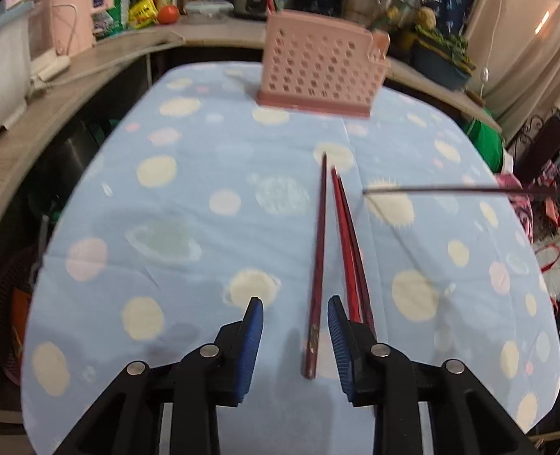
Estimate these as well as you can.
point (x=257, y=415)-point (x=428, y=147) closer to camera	point (x=257, y=415)
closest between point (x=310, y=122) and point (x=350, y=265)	point (x=350, y=265)
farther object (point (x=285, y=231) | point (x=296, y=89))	point (x=296, y=89)
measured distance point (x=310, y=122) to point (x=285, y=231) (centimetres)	19.3
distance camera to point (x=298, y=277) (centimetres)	20.1
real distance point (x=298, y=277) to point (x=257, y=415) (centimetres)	11.2
